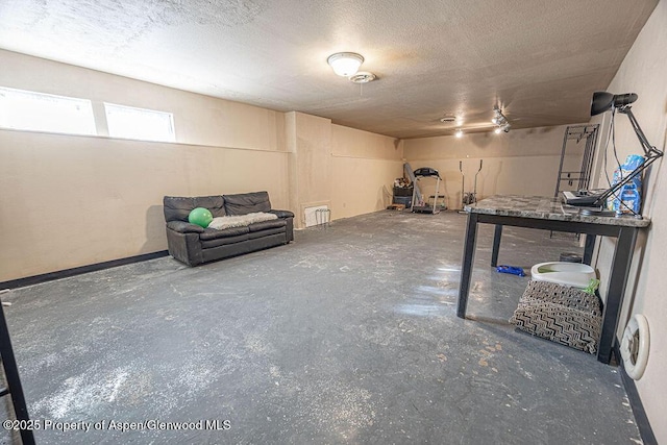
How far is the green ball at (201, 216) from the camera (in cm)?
369.7
